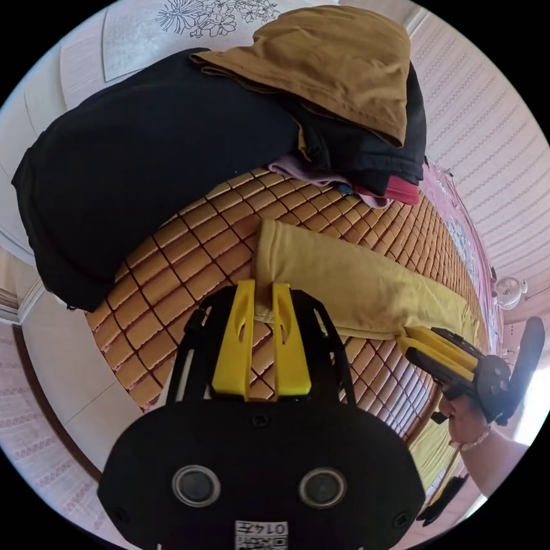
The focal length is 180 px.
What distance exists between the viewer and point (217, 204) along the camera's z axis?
0.632ft

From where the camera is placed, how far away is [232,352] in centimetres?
7.1

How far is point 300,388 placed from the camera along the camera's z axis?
0.059 metres

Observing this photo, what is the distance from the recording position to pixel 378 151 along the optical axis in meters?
0.142

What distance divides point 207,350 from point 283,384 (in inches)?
1.41

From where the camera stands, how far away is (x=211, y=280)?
0.541 ft

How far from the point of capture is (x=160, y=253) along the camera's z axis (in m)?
0.157

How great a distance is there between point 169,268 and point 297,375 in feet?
0.502

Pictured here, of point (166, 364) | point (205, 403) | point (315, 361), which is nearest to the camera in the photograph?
point (205, 403)

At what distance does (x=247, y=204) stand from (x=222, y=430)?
0.213 metres

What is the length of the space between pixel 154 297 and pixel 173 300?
1.9cm

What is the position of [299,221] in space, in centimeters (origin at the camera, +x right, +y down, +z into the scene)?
(3.1, -6.8, 21.8)

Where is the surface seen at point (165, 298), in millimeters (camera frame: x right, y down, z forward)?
(-103, 21, 147)

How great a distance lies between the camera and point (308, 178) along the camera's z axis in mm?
230

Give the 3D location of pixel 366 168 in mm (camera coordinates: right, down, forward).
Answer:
(103, -120, 163)

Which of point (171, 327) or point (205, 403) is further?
point (171, 327)

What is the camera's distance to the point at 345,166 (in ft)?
0.557

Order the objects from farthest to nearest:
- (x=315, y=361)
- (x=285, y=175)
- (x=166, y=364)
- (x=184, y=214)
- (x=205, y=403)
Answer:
(x=285, y=175), (x=184, y=214), (x=166, y=364), (x=315, y=361), (x=205, y=403)

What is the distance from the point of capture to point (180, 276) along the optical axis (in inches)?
6.18

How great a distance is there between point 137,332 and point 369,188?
0.305 metres

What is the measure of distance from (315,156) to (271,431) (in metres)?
0.218

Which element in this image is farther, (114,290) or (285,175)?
(285,175)

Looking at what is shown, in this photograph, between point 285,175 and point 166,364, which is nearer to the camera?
point 166,364
